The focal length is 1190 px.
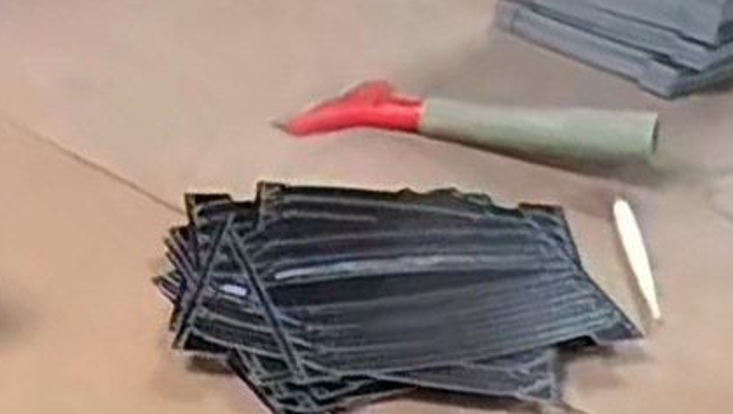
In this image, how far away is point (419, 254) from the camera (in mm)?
561

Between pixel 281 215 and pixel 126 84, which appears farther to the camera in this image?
pixel 126 84

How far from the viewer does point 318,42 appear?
2.722 feet

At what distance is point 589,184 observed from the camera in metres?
0.69

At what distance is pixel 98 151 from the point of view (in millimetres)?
669

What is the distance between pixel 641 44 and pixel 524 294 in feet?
1.11

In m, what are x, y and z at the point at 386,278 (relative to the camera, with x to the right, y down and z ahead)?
(0.009, 0.033, 0.540)

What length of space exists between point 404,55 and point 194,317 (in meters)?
0.38

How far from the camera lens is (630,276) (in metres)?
0.60

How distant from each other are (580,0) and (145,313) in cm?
45.1

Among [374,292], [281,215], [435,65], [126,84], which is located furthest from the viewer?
[435,65]

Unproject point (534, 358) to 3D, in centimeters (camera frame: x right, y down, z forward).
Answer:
(7.1, 6.4, 50.0)

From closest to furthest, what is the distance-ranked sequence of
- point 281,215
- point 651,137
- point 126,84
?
point 281,215 < point 651,137 < point 126,84

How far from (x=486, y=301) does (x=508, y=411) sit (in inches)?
2.60

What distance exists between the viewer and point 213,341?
1.606ft

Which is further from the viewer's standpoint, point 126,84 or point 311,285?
point 126,84

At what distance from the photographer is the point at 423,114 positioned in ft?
2.34

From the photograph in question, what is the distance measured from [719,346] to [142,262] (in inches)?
10.87

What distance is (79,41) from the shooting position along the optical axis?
772 millimetres

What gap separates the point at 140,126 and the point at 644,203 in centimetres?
29.3

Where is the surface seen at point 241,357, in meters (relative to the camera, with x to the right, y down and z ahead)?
(-0.052, 0.062, 0.488)

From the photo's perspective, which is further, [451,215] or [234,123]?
[234,123]

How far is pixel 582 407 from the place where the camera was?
499mm
